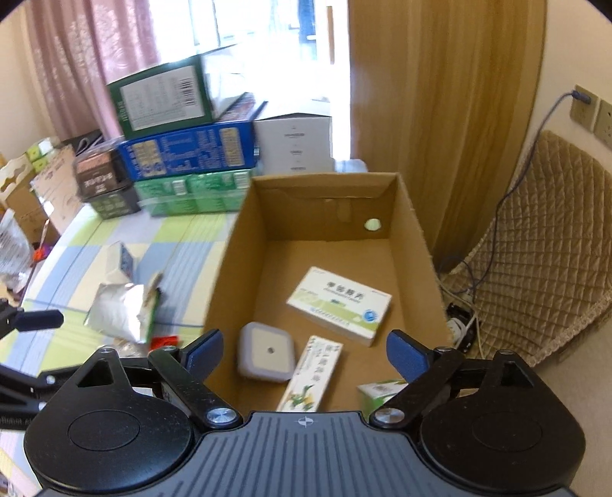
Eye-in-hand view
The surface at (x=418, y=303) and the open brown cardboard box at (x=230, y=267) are 21 cm apart.
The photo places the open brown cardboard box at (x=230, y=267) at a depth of 31 cm.
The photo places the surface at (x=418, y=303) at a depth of 30 cm.
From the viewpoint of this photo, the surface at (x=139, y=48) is 97 cm away.
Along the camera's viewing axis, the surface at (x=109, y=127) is 125 cm out.
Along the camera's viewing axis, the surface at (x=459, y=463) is 4 cm out.
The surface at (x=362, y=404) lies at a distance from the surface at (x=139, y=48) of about 171 cm.
